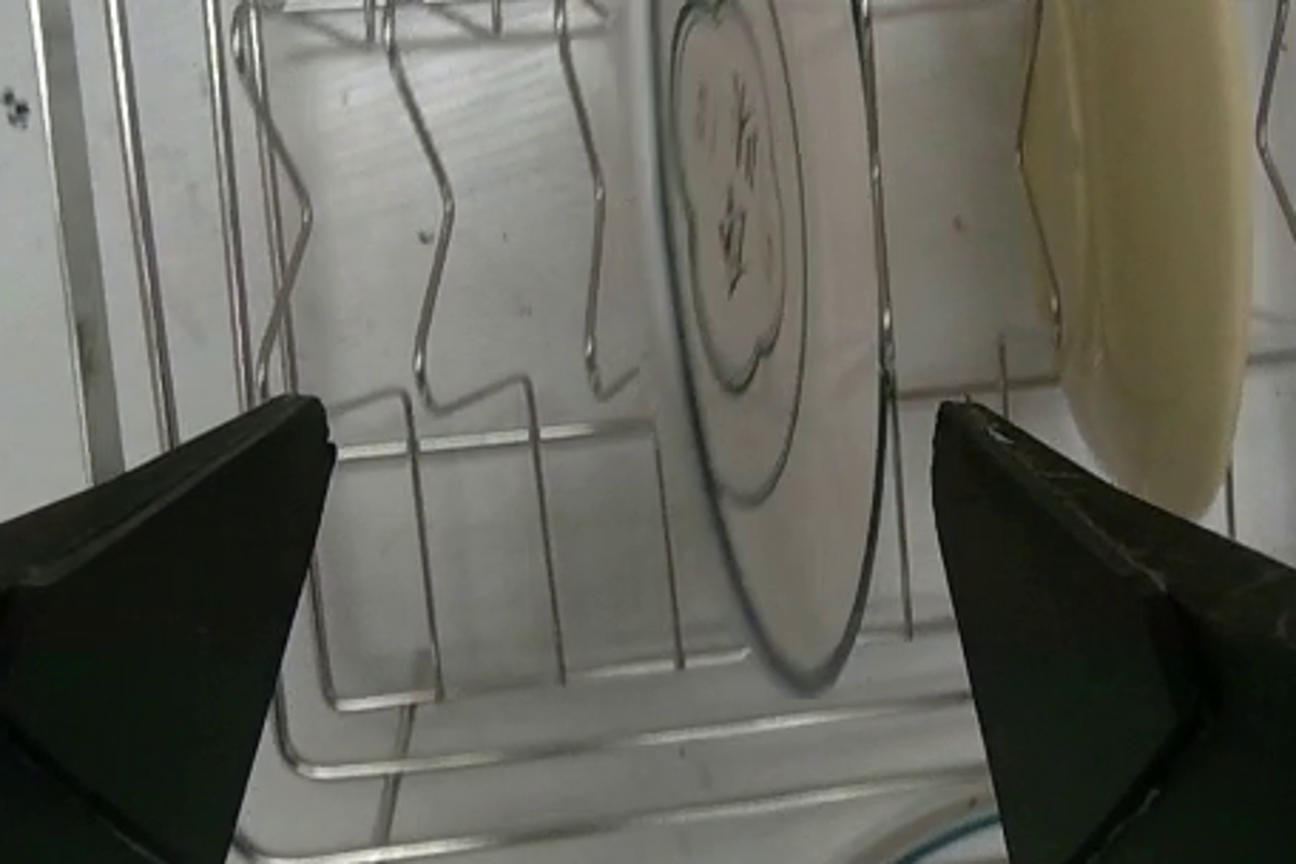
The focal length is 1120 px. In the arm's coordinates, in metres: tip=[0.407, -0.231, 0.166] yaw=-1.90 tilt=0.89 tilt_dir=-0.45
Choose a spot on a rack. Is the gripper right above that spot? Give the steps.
Rack: at (441, 700)
Spot straight below the gripper: (567, 363)
Gap right in the image ≈ -0.033 m
Gap up in the image ≈ -0.091 m
Image right, in the arm's axes = (cos(yaw), sin(yaw)) = (cos(-1.90), sin(-1.90)) = (-0.323, -0.946)
Image up, in the arm's axes = (-sin(yaw), cos(yaw)) = (0.946, -0.323)
Move = gap right × image right + gap up × image up = -0.033 × (-0.323, -0.946) + (-0.091) × (0.946, -0.323) = (-0.075, 0.061) m
New position = tip + move = (0.407, -0.231) + (-0.075, 0.061) = (0.332, -0.170) m
Length of the move = √((-0.075)² + 0.061²) = 0.097 m
Lined up (within 0.02 m)? 0.097 ≥ 0.02, so no
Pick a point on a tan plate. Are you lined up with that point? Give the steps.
Tan plate: at (1135, 149)
Spot straight below the gripper: (567, 363)
Gap right in the image ≈ 0.084 m
Gap up in the image ≈ 0.041 m
Image right, in the arm's axes = (cos(yaw), sin(yaw)) = (cos(-1.90), sin(-1.90)) = (-0.323, -0.946)
Image up, in the arm's axes = (-sin(yaw), cos(yaw)) = (0.946, -0.323)
Move = gap right × image right + gap up × image up = 0.084 × (-0.323, -0.946) + 0.041 × (0.946, -0.323) = (0.012, -0.093) m
New position = tip + move = (0.407, -0.231) + (0.012, -0.093) = (0.419, -0.324) m
Length of the move = √(0.012² + (-0.093)²) = 0.094 m
Lined up (within 0.02 m)? 0.094 ≥ 0.02, so no
